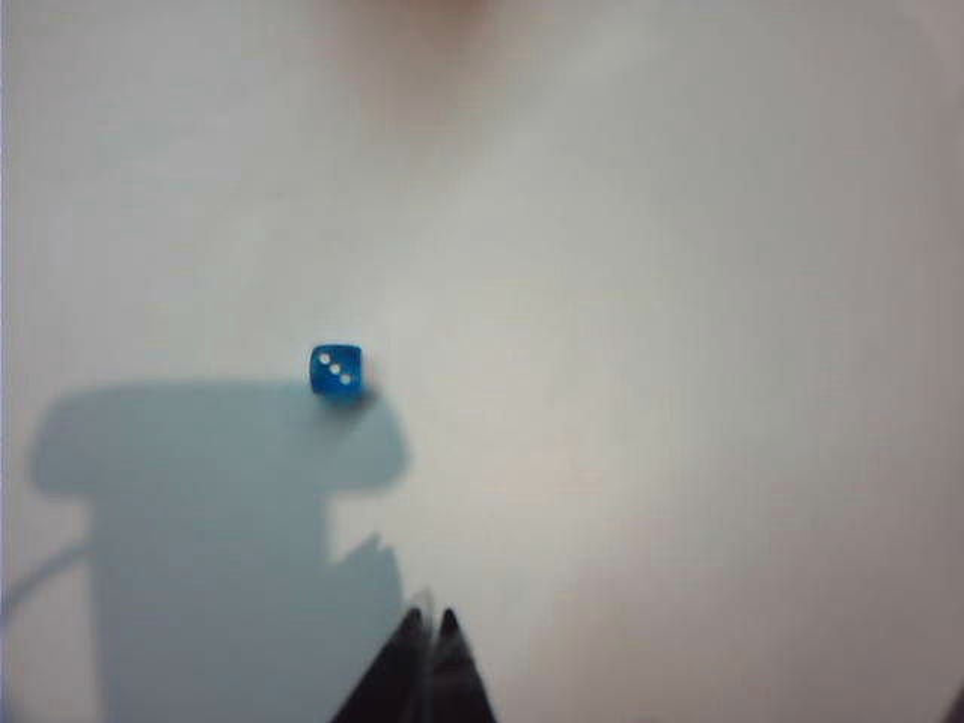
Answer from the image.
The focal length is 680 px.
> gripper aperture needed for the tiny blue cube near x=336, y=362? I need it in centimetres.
1.1 centimetres
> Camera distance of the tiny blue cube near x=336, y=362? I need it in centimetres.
16.1 centimetres
